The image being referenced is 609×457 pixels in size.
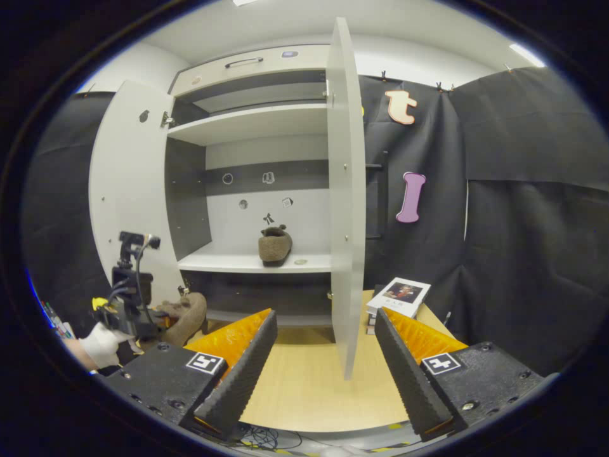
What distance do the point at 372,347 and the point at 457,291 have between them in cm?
89.7

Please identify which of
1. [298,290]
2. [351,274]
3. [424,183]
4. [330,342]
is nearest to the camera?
[351,274]

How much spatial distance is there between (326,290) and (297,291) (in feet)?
0.343

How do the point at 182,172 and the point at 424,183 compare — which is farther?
the point at 424,183

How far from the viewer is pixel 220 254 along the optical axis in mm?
631

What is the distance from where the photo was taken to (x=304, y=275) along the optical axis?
789 mm

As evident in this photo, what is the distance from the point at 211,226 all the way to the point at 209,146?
0.383 m

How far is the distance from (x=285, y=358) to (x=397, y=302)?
0.449 meters

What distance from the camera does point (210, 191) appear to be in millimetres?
760

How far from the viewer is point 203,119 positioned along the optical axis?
42.6 cm

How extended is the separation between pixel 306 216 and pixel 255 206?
0.666 ft

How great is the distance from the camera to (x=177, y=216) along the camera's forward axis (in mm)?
550

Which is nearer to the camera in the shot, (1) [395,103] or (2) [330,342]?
(2) [330,342]

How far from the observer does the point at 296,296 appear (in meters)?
0.671

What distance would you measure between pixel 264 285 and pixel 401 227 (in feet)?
2.489

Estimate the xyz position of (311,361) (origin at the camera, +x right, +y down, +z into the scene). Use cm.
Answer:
(0.8, 44.0, 47.4)

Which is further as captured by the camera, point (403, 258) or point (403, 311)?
point (403, 258)

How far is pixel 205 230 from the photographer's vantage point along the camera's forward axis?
0.747m

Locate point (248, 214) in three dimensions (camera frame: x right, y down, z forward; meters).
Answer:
(-0.223, -0.061, 0.781)

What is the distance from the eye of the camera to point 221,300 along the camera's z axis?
0.645 metres

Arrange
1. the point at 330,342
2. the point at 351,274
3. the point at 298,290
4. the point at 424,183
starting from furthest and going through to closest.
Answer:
the point at 424,183, the point at 298,290, the point at 330,342, the point at 351,274

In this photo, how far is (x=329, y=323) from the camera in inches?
20.01

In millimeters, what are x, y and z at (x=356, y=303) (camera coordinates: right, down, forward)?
(66, 111, 244)
